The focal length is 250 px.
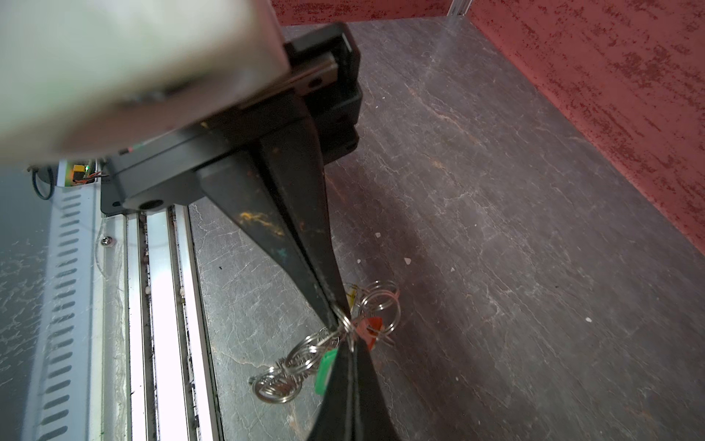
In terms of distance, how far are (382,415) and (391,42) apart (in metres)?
0.63

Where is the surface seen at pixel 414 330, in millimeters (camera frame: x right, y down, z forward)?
(74, 122, 277)

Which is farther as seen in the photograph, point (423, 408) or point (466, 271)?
point (466, 271)

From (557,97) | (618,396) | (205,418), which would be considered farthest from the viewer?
(557,97)

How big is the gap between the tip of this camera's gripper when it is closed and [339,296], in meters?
0.02

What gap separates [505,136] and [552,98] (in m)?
0.23

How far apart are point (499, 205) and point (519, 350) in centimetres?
18.7

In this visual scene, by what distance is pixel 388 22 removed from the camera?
58.3cm

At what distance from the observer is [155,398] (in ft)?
0.72

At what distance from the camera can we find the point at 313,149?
3.64 inches

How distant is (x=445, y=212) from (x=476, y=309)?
4.93 inches

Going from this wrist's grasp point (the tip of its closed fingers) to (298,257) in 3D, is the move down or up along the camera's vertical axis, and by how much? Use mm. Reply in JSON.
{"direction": "up", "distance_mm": 35}

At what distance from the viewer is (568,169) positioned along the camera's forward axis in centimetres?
44.0

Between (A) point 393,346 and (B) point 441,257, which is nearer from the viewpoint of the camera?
(A) point 393,346

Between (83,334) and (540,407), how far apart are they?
45.8 cm

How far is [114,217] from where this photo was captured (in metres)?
0.28

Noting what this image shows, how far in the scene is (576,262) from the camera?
351 millimetres

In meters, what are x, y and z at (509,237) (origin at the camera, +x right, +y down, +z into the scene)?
(0.229, 0.032, 0.353)

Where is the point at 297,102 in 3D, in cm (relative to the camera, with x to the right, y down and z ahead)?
(-1.8, -3.8, 9.0)

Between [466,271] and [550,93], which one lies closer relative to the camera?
[466,271]

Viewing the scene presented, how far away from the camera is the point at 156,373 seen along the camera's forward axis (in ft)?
0.75

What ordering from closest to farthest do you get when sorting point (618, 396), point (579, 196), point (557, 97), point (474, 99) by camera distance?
point (618, 396) → point (579, 196) → point (474, 99) → point (557, 97)

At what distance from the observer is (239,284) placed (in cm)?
27.2

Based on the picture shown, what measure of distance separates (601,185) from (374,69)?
1.485 feet

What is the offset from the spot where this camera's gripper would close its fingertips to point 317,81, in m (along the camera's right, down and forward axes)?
(-0.011, -0.101, 0.006)

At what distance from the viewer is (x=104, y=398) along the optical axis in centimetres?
21.3

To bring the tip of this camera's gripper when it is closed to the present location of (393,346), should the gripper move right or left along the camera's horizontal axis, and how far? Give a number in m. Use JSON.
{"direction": "right", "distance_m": 0.050}
